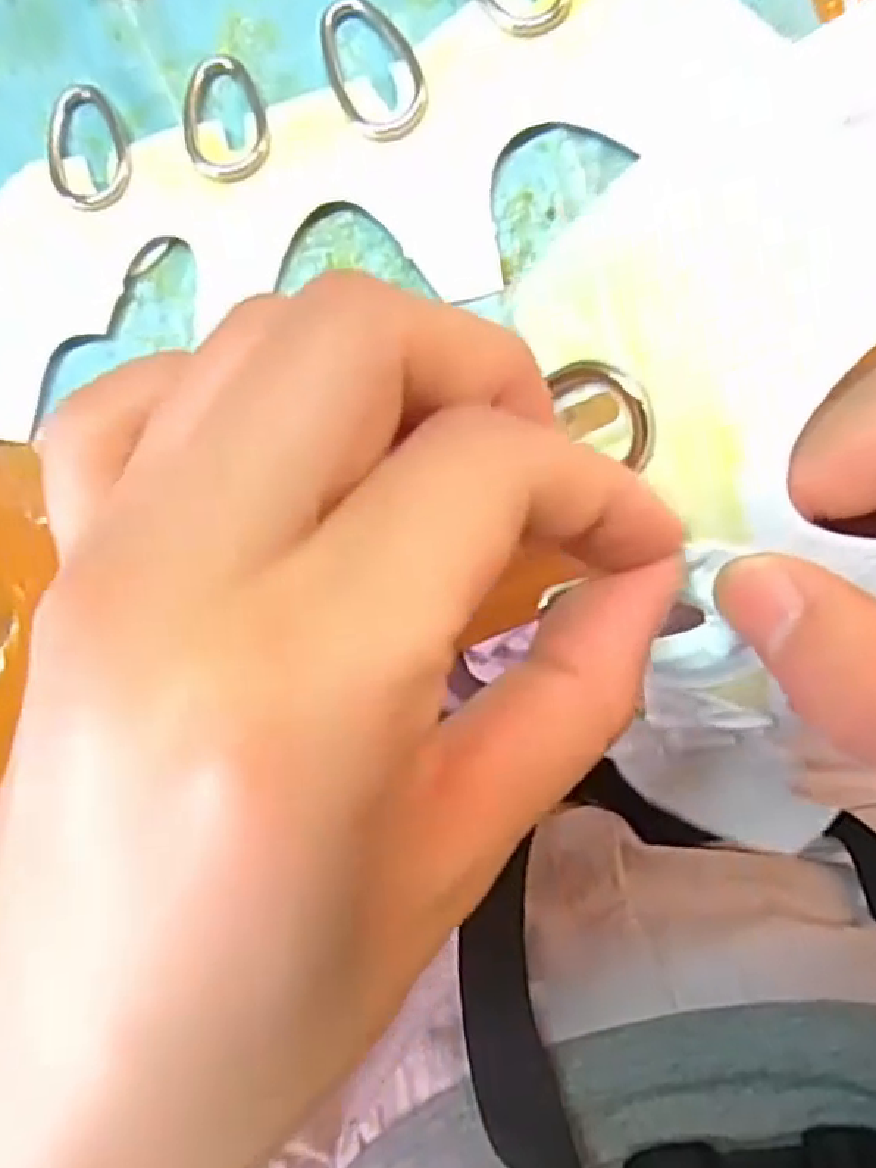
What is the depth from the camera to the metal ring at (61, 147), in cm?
21.8
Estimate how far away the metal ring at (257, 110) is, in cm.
21.3
